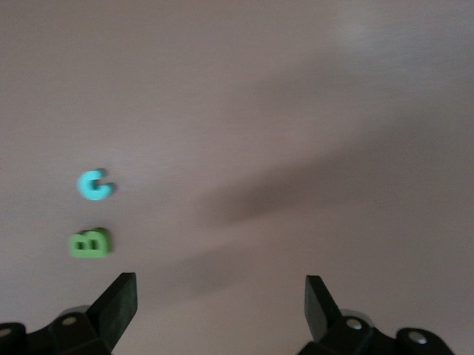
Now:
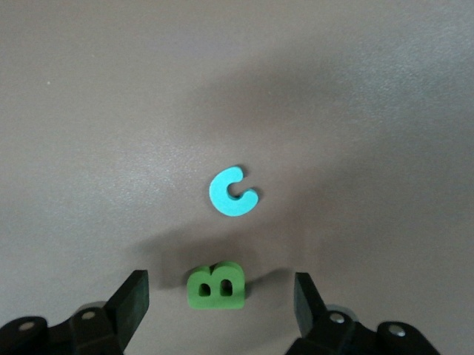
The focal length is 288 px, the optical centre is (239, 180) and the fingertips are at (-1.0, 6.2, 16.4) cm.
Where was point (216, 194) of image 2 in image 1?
[81, 186]
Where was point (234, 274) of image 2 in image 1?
[100, 236]
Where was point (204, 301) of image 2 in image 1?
[81, 252]
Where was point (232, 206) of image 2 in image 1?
[92, 194]
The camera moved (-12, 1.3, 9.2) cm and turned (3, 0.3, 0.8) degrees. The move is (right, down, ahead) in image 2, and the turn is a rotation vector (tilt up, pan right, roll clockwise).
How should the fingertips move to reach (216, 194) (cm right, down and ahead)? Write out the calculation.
In image 1: (81, 186)
Lens distortion: small
Corrected for the turn = (81, 186) rotated by (-3, -0.3, -0.8) degrees = (79, 203)
Shift in x = 79 - 216 = -137 px
Pixels from centre = 79 - 239 = -160 px
Depth = (focal length * move right - pixels from centre * move ahead) / shift = (288 * (-12) - (-160) * 9.2) / (-137) = (-3456 - (-1472)) / (-137) = -1984 / (-137) = 14.5 cm
Right of the camera = (x - centre x) * depth / focal length = (216 - 239) * 14.5 / 288 = -1.2 cm
Down from the camera = (y - centre y) * depth / focal length = (194 - 180) * 14.5 / 288 = 0.7 cm
Offset = (right, down, depth) - fingertips = (-1.2, 0.7, 14.5) - (-1.0, 6.2, 16.4) = (-0.2, -5.5, -1.9) cm
If I closed now, would that point be between the fingertips? no
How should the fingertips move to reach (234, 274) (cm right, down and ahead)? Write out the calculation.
In image 1: (100, 236)
Lens distortion: small
Corrected for the turn = (100, 236) rotated by (-3, -0.3, -0.8) degrees = (97, 254)
Shift in x = 97 - 234 = -137 px
Pixels from centre = 97 - 239 = -142 px
Depth = (focal length * move right - pixels from centre * move ahead) / shift = (288 * (-12) - (-142) * 9.2) / (-137) = (-3456 - (-1306.4)) / (-137) = -2149.6 / (-137) = 15.7 cm
Right of the camera = (x - centre x) * depth / focal length = (234 - 239) * 15.7 / 288 = -0.3 cm
Down from the camera = (y - centre y) * depth / focal length = (274 - 180) * 15.7 / 288 = 5.1 cm
Offset = (right, down, depth) - fingertips = (-0.3, 5.1, 15.7) - (-1.0, 6.2, 16.4) = (0.7, -1.1, -0.7) cm
If I closed now, would that point be between the fingertips? maybe
